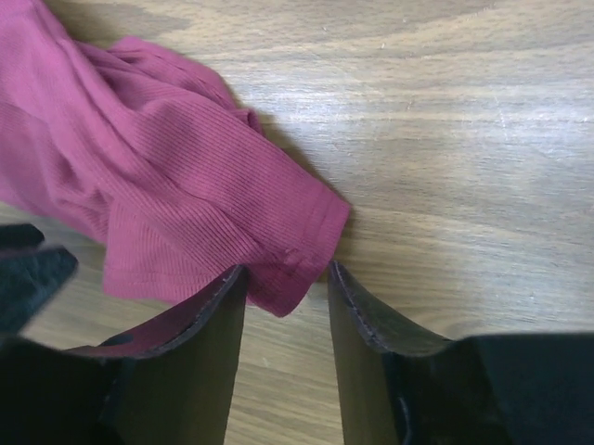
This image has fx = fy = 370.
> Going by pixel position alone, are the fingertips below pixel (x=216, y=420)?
No.
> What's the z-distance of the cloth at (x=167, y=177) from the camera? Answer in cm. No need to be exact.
Close to 15 centimeters.
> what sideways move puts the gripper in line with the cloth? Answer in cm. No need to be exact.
About 5 centimeters to the left, I think.
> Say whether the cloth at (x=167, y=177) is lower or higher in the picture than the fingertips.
In the picture, the cloth at (x=167, y=177) appears higher than the fingertips.
